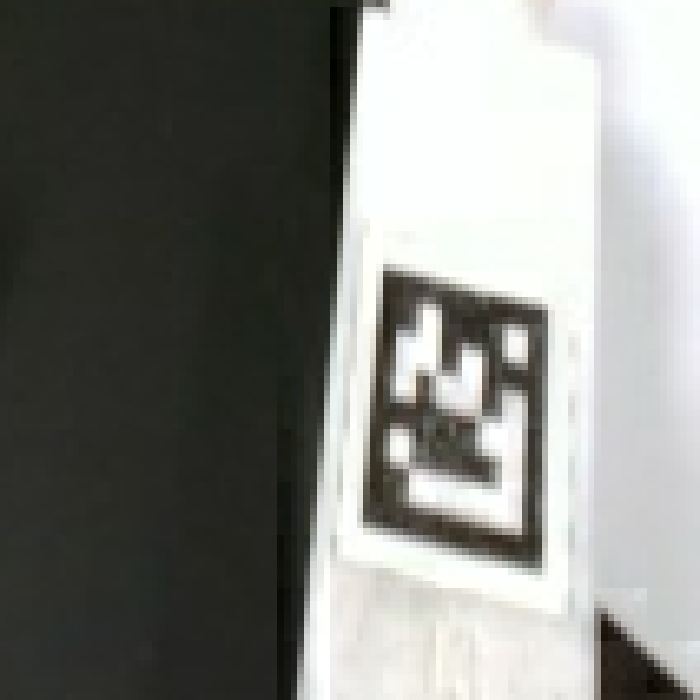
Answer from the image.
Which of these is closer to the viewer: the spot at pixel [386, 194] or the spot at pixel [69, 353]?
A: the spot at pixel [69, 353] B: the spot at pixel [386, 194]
B
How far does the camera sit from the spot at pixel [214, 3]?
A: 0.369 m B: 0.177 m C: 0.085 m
B
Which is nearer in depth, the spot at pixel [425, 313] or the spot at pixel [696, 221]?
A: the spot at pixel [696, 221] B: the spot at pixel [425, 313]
B
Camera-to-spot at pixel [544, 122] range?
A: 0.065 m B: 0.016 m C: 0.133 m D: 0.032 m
C
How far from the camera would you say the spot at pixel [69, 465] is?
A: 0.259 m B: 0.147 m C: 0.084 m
B
